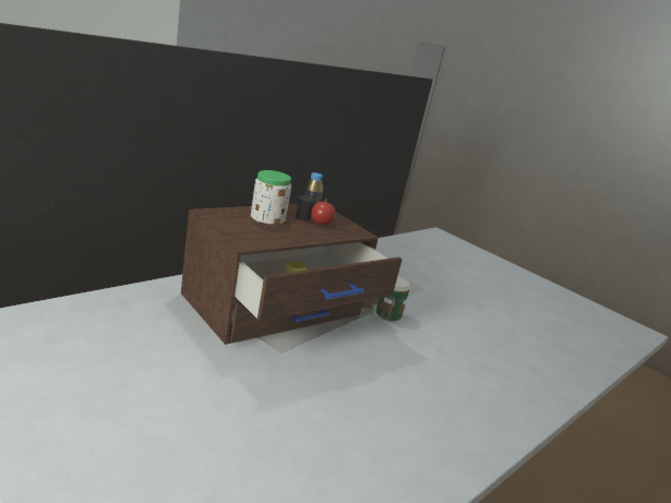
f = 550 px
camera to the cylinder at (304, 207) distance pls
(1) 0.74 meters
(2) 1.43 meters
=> (2) 1.43 meters
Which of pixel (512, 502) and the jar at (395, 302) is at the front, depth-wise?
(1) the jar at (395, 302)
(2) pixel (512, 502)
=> (1) the jar at (395, 302)
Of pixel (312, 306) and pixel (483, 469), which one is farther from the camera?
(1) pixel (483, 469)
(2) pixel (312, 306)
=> (2) pixel (312, 306)
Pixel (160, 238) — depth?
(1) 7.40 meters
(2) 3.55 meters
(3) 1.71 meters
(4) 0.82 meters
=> (3) 1.71 meters
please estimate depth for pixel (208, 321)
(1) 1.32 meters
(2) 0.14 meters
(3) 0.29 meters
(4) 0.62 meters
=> (1) 1.32 meters
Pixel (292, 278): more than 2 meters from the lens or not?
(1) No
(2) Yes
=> (1) No
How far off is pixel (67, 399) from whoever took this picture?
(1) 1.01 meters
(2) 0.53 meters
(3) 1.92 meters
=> (1) 1.01 meters
